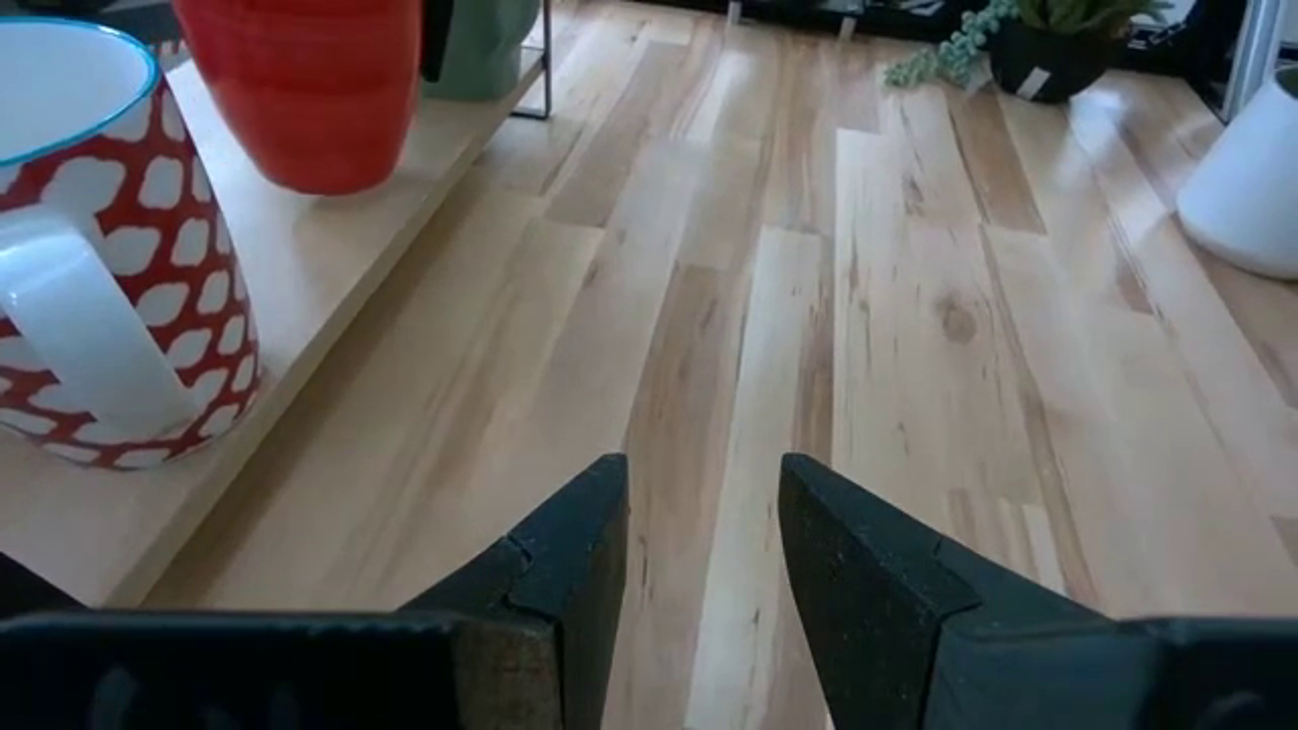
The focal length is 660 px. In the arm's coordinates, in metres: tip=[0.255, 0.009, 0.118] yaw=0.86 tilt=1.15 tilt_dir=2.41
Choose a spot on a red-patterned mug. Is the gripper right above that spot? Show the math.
Red-patterned mug: at (128, 333)
Spot straight below the gripper: below the image
Gap right in the image ≈ -0.123 m
Gap up in the image ≈ 0.040 m
Image right, in the arm's axes = (cos(yaw), sin(yaw)) = (cos(0.86), sin(0.86)) = (0.652, 0.758)
Image up, in the arm's axes = (-sin(yaw), cos(yaw)) = (-0.758, 0.652)
Move = gap right × image right + gap up × image up = -0.123 × (0.652, 0.758) + 0.040 × (-0.758, 0.652) = (-0.111, -0.067) m
Goal = tip + move = (0.255, 0.009) + (-0.111, -0.067) = (0.144, -0.058) m
Length of the move = √((-0.111)² + (-0.067)²) = 0.130 m
Lined up (within 0.02 m)? 0.130 ≥ 0.02, so no
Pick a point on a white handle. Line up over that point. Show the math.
White handle: at (65, 303)
Spot straight below the gripper: below the image
Gap right in the image ≈ -0.128 m
Gap up in the image ≈ 0.037 m
Image right, in the arm's axes = (cos(yaw), sin(yaw)) = (cos(0.86), sin(0.86)) = (0.652, 0.758)
Image up, in the arm's axes = (-sin(yaw), cos(yaw)) = (-0.758, 0.652)
Move = gap right × image right + gap up × image up = -0.128 × (0.652, 0.758) + 0.037 × (-0.758, 0.652) = (-0.112, -0.073) m
Goal = tip + move = (0.255, 0.009) + (-0.112, -0.073) = (0.143, -0.064) m
Length of the move = √((-0.112)² + (-0.073)²) = 0.134 m
Lined up before the move (within 0.02 m)? 0.134 ≥ 0.02, so no
